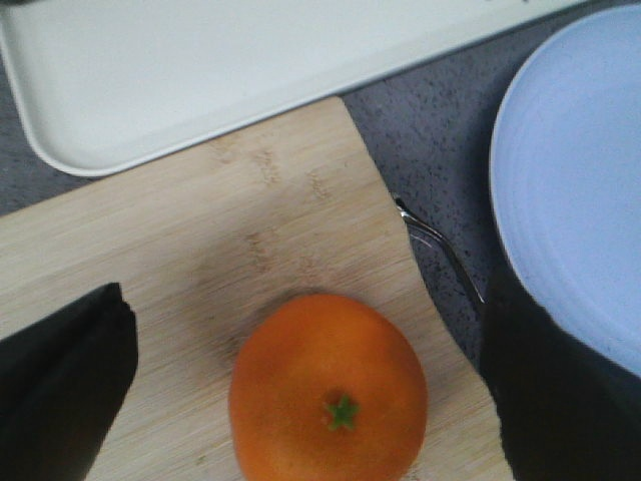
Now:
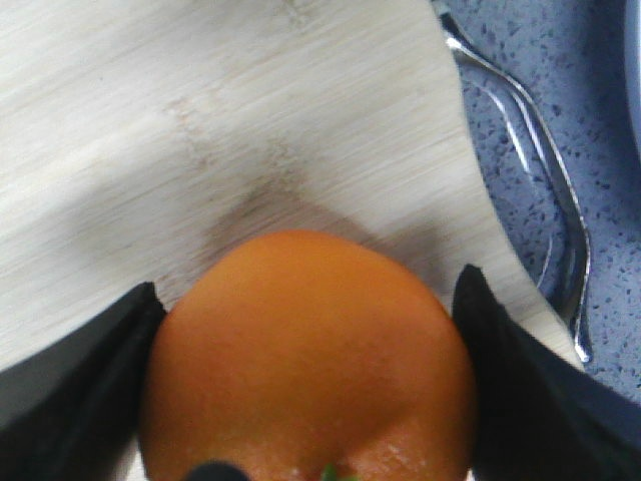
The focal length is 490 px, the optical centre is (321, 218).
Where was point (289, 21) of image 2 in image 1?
[316, 198]
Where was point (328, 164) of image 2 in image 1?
[335, 272]
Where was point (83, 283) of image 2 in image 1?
[182, 339]
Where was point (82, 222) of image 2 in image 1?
[188, 301]
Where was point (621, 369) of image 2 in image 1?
hidden
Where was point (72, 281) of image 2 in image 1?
[176, 338]
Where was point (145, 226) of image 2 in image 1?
[225, 305]
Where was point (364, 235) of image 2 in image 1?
hidden
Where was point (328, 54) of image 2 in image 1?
[335, 214]
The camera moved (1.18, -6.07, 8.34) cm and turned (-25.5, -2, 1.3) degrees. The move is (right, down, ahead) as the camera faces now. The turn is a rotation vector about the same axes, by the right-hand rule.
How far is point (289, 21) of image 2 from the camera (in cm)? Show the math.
In image 1: (316, 198)
Lens distortion: small
Corrected for the turn = (316, 198) rotated by (25.5, 2, -1.3) degrees = (331, -41)
Shift in y = -41 - 21 = -62 px
Pixels from centre = -41 - 218 = -259 px
Depth = (focal length * move down - pixels from centre * move ahead) / shift = (490 * (-6.07) - (-259) * 8.34) / (-62) = (-2974.3 - (-2160.06)) / (-62) = -814.24 / (-62) = 13.1 cm
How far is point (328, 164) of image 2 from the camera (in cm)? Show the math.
In image 1: (335, 272)
Lens distortion: small
Corrected for the turn = (335, 272) rotated by (25.5, 2, -1.3) degrees = (352, 47)
Shift in y = 47 - 164 = -117 px
Pixels from centre = 47 - 218 = -171 px
Depth = (focal length * move down - pixels from centre * move ahead) / shift = (490 * (-6.07) - (-171) * 8.34) / (-117) = (-2974.3 - (-1426.14)) / (-117) = -1548.16 / (-117) = 13.2 cm
